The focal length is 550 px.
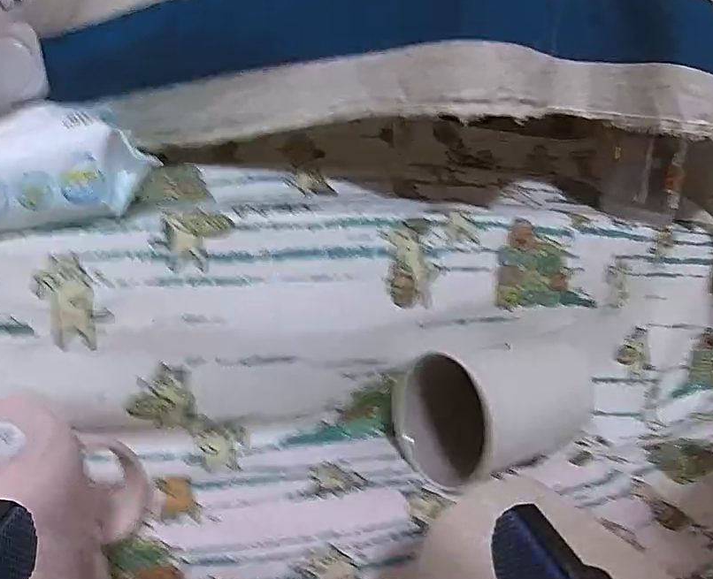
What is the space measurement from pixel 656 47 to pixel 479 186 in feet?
0.662

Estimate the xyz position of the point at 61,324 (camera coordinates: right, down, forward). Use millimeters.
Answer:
(-158, 17, 262)

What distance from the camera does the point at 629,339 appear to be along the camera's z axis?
450 mm

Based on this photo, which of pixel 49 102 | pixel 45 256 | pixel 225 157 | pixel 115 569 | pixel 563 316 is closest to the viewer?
pixel 115 569

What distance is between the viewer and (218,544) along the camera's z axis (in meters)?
0.245

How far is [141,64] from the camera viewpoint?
0.323m

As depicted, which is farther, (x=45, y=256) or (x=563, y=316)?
(x=563, y=316)

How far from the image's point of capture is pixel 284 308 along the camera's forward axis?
30.7 cm

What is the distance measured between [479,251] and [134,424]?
0.795 ft

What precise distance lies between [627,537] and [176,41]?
1.350 ft

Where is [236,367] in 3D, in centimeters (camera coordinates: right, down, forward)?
(-6.8, 4.4, 30.2)

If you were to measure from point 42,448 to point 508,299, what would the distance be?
302 millimetres

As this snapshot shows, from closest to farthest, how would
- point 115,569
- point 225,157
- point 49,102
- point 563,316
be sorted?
1. point 115,569
2. point 49,102
3. point 563,316
4. point 225,157

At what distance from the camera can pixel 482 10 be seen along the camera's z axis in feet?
0.985

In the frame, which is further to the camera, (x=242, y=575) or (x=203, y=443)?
(x=203, y=443)

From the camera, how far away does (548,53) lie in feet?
1.128

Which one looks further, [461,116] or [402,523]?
[461,116]

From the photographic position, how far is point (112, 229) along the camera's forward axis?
0.272 meters

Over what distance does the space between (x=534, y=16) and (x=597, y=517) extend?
313 millimetres

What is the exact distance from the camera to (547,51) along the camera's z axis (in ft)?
1.123

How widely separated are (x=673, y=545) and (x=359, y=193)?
32.0cm

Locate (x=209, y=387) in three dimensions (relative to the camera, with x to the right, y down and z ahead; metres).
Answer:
(-0.084, 0.056, 0.299)

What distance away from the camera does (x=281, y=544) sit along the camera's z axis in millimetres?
250
